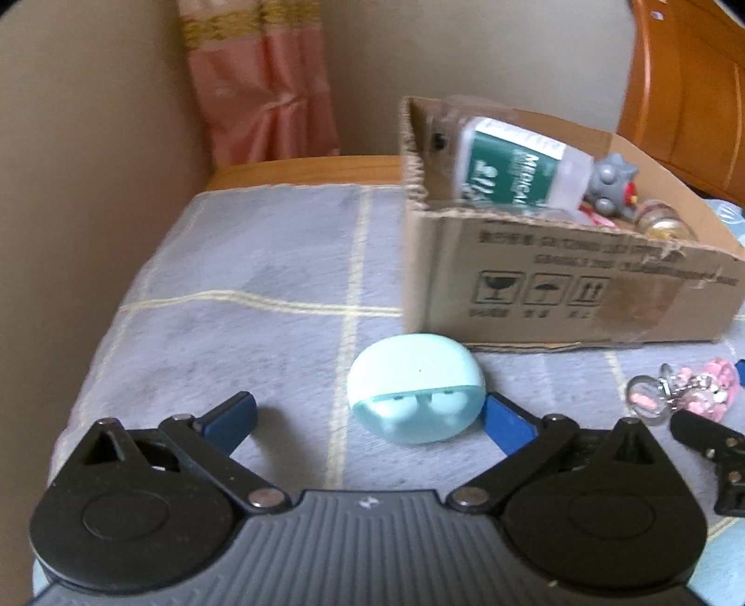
**Of the pink curtain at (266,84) and the cardboard box, which is a longer way from the camera?
A: the cardboard box
B: the pink curtain**
B

**Distance, the green-labelled white bottle at (510,166) to the pink curtain?
A: 46.1 centimeters
B: 24.9 centimeters**
A

**Does a 11 centimeters opening suffice to grasp the mint-green earbud case across its width?
A: No
B: Yes**
B

